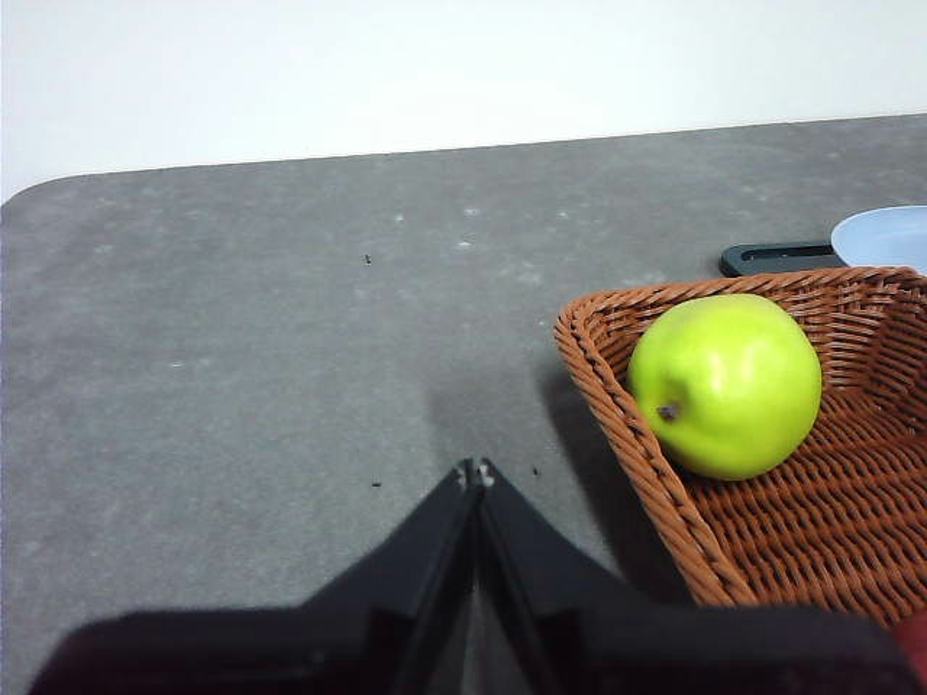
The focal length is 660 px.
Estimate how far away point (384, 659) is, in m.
0.060
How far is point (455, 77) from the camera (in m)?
0.690
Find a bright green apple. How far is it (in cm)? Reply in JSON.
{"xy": [724, 382], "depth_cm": 23.9}
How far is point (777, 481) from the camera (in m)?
0.276
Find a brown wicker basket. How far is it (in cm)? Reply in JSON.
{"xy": [638, 436], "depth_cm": 22.5}
